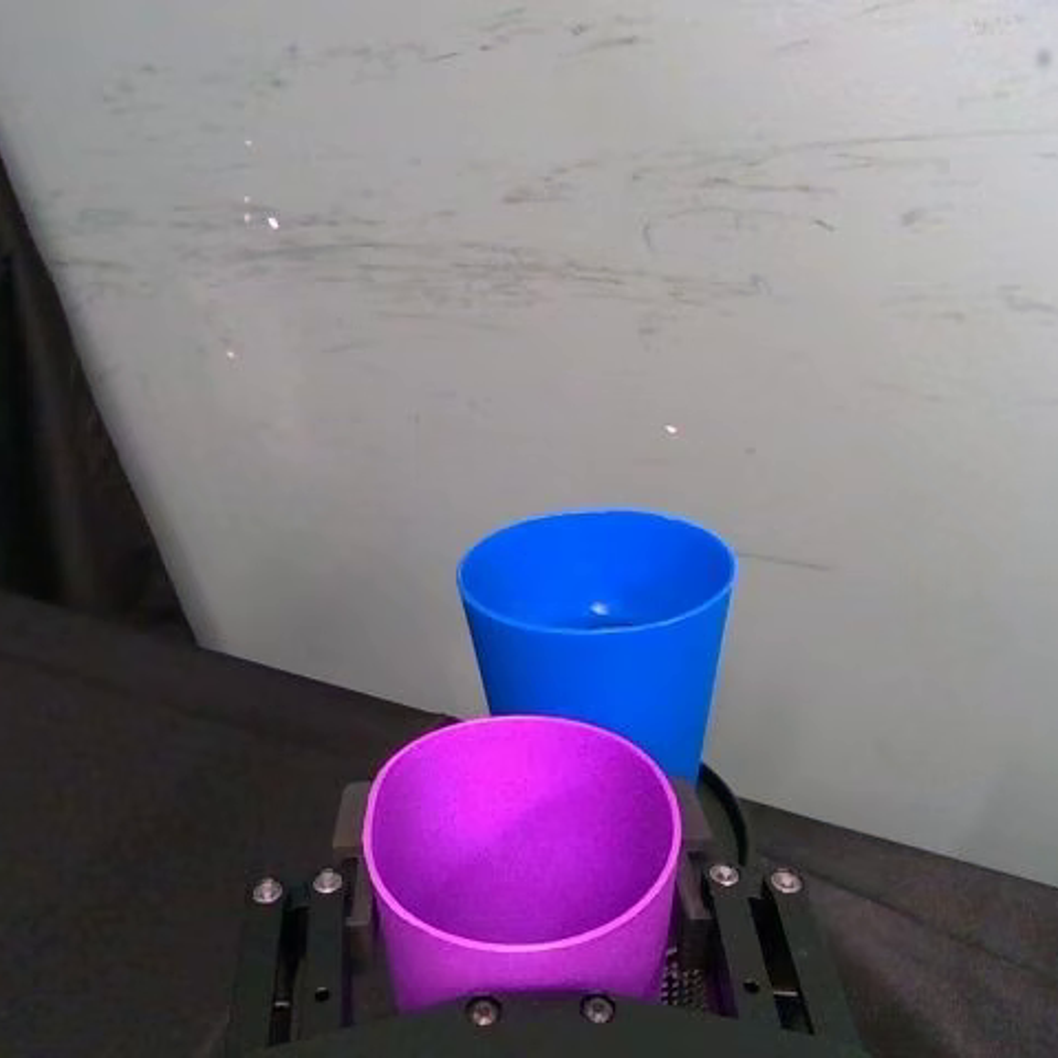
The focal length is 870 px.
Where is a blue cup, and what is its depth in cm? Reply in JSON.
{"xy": [596, 607], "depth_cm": 23.1}
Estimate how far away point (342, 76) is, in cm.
58.9
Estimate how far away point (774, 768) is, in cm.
68.8
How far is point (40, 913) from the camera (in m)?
0.353
